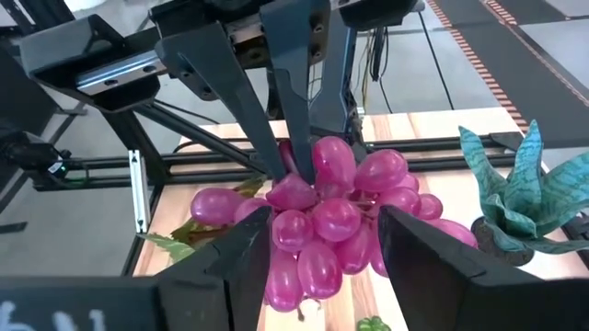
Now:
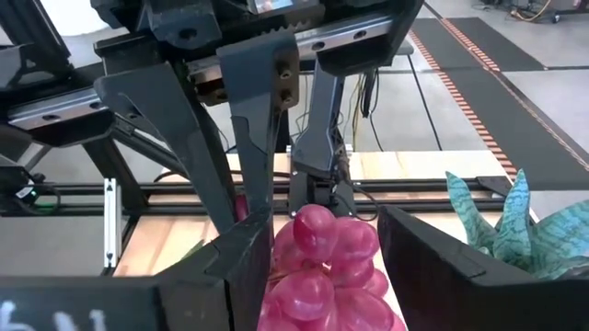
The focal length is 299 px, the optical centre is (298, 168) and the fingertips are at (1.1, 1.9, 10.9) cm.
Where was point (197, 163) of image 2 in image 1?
[247, 113]
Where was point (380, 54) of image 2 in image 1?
[401, 6]
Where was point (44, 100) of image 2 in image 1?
[105, 66]
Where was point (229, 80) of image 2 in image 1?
[270, 35]
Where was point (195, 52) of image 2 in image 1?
[235, 13]
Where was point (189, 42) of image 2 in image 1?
[231, 3]
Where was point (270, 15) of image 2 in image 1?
out of view
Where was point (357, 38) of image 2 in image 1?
out of view
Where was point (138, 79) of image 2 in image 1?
[193, 38]
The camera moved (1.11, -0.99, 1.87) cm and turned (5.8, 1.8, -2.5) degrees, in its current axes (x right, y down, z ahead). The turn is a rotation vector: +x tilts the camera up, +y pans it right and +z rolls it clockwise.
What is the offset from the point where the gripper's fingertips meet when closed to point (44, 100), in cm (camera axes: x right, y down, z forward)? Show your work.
Match in image 1: (105, 66)
Lens distortion: small
Corrected for the turn = (105, 66) rotated by (-5.8, -1.8, 2.5) degrees = (102, 89)
Parallax in x = 102 - 44 = 58 px
Pixels from centre = 102 - 298 = -196 px
Depth = (focal length * move right - pixels from centre * move ahead) / parallax = (299 * 1.11 - (-196) * 1.87) / 58 = (331.89 - (-366.52)) / 58 = 698.41 / 58 = 12.0 cm
Right of the camera = (x - centre x) * depth / focal length = (44 - 298) * 12.0 / 299 = -10.2 cm
Down from the camera = (y - centre y) * depth / focal length = (100 - 168) * 12.0 / 299 = -2.7 cm
From the fingertips = (right, down, depth) - fingertips = (-10.2, -2.7, 12.0) - (1.1, 1.9, 10.9) = (-11.3, -4.6, 1.1) cm
Is that point where the fingertips would close? no
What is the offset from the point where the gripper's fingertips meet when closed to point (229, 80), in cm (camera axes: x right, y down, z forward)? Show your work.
Match in image 1: (270, 35)
Lens distortion: small
Corrected for the turn = (270, 35) rotated by (-5.8, -1.8, 2.5) degrees = (267, 68)
Parallax in x = 267 - 229 = 38 px
Pixels from centre = 267 - 298 = -31 px
Depth = (focal length * move right - pixels from centre * move ahead) / parallax = (299 * 1.11 - (-31) * 1.87) / 38 = (331.89 - (-57.97)) / 38 = 389.86 / 38 = 10.3 cm
Right of the camera = (x - centre x) * depth / focal length = (229 - 298) * 10.3 / 299 = -2.4 cm
Down from the camera = (y - centre y) * depth / focal length = (80 - 168) * 10.3 / 299 = -3.0 cm
From the fingertips = (right, down, depth) - fingertips = (-2.4, -3.0, 10.3) - (1.1, 1.9, 10.9) = (-3.5, -4.9, -0.6) cm
Is that point where the fingertips would close? no
